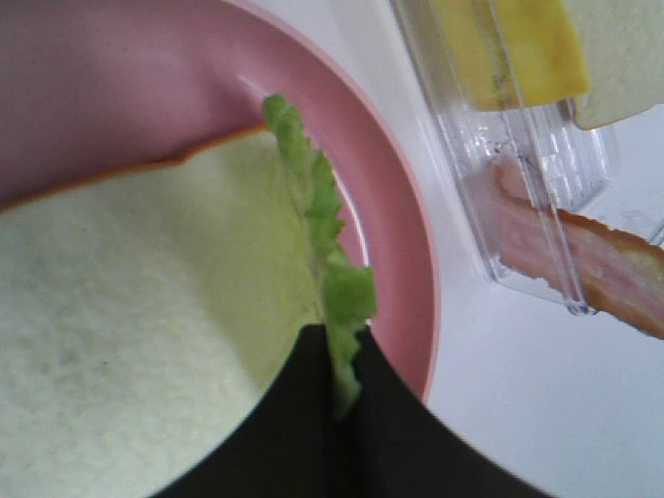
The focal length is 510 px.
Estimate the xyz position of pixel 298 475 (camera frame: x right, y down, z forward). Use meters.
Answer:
(-0.004, 0.031, 0.063)

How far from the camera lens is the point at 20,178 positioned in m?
0.149

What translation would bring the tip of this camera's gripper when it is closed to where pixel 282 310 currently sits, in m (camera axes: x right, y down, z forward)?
(-0.015, -0.004, 0.047)

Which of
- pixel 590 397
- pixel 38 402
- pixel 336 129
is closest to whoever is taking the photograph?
pixel 38 402

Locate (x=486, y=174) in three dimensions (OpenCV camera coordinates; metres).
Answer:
(0.072, -0.024, 0.237)

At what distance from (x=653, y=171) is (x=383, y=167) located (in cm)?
25.9

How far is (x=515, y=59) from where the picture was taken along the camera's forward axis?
19.0cm

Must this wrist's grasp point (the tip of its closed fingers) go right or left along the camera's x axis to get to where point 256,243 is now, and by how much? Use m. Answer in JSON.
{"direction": "left", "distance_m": 0.023}

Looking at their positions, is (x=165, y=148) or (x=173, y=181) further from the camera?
(x=165, y=148)

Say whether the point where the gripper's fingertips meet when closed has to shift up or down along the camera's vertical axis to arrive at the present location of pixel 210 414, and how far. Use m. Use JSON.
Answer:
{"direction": "down", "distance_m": 0.027}

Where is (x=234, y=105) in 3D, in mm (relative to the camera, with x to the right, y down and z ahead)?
(-33, -42, 177)

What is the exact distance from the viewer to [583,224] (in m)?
0.205

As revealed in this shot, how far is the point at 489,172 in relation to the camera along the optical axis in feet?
0.769

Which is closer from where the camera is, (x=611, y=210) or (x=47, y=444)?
(x=47, y=444)

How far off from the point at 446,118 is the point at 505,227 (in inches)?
2.31

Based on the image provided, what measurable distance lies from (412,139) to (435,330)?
0.088 m

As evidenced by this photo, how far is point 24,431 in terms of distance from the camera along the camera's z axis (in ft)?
0.437

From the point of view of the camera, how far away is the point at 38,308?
133mm

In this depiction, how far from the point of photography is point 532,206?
22.0 cm

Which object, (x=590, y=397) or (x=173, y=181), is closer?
(x=173, y=181)

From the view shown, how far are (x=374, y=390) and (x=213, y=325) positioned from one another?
0.270ft

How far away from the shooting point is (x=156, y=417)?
0.150m

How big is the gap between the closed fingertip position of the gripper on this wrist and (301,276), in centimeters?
5.1

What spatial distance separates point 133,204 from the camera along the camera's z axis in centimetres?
14.4

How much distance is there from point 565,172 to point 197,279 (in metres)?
0.234

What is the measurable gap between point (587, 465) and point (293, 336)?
0.259 metres

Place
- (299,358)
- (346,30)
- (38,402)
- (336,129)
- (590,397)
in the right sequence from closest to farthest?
(299,358) → (38,402) → (336,129) → (346,30) → (590,397)
